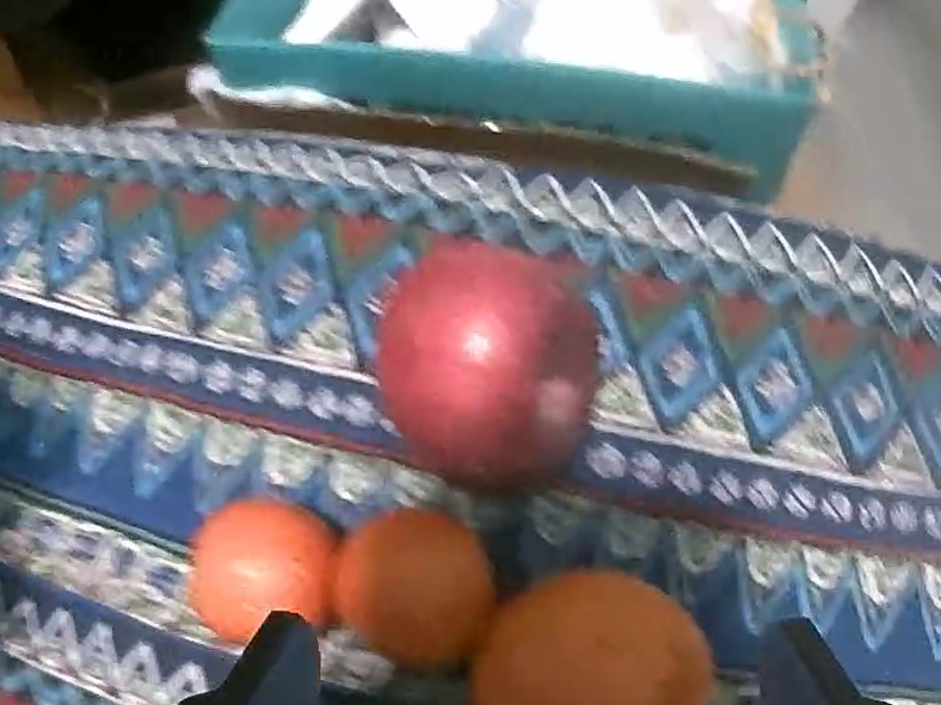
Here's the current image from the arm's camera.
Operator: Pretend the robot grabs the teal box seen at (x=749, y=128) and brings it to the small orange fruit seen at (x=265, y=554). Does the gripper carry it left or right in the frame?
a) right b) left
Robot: b)
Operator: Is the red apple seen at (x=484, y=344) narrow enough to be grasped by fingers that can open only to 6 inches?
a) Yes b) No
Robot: a)
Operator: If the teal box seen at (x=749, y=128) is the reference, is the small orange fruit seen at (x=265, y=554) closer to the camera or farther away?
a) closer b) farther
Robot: a)
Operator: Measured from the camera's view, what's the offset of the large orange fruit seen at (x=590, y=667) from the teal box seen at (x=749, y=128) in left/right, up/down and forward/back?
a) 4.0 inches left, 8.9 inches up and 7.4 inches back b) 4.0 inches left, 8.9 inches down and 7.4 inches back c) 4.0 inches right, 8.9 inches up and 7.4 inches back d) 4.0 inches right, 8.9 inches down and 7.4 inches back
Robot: b)
